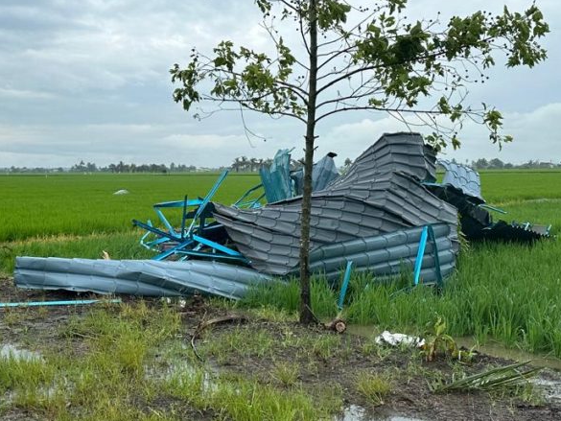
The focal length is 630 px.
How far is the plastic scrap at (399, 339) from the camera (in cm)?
469.9
